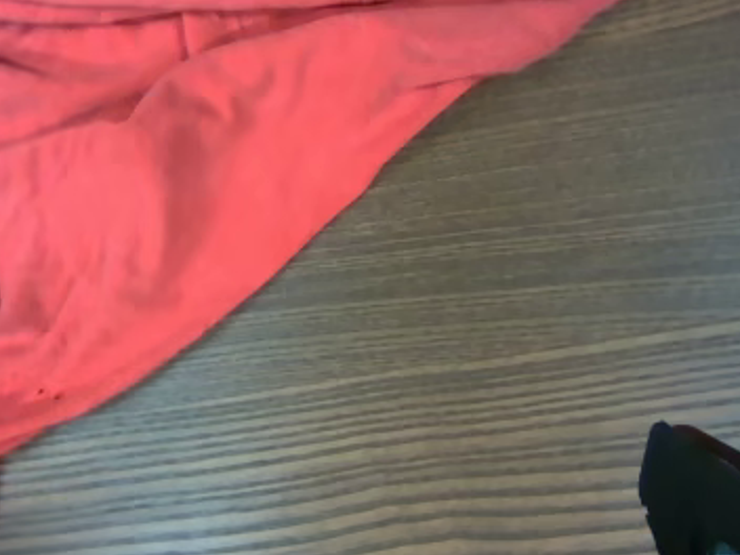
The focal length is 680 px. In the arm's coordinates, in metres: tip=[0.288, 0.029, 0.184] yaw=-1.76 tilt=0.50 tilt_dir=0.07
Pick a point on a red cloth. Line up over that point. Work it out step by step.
Red cloth: pixel (64, 55)
Going straight down, the gripper lands at: (397, 313)
Offset right in the image ≈ -0.155 m
Offset up in the image ≈ 0.116 m
Image right, in the arm's axes = (cos(yaw), sin(yaw)) = (cos(-1.76), sin(-1.76)) = (-0.188, -0.982)
Image up, in the arm's axes = (-sin(yaw), cos(yaw)) = (0.982, -0.188)
Move = offset right · image right + offset up · image up = -0.155 · (-0.188, -0.982) + 0.116 · (0.982, -0.188) = (0.143, 0.130) m
Goal = tip + move = (0.288, 0.029) + (0.143, 0.130) = (0.431, 0.159) m
Distance to move = √(0.143² + 0.130²) = 0.193 m
Already lined up (within 0.02 m)? 0.193 ≥ 0.02, so no
